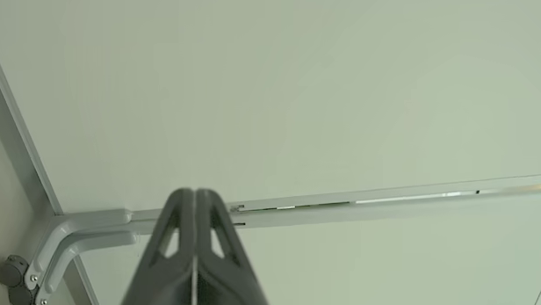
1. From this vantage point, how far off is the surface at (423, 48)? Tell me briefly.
The camera sees the surface at (423, 48) at a depth of 809 mm.
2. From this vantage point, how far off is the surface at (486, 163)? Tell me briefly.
The camera sees the surface at (486, 163) at a depth of 960 mm.
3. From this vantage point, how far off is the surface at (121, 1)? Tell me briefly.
The camera sees the surface at (121, 1) at a depth of 699 mm.
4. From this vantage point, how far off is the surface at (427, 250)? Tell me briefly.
The camera sees the surface at (427, 250) at a depth of 1089 mm.
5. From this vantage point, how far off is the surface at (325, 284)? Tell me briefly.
The camera sees the surface at (325, 284) at a depth of 1126 mm.
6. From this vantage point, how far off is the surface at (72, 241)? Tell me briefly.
The camera sees the surface at (72, 241) at a depth of 939 mm.
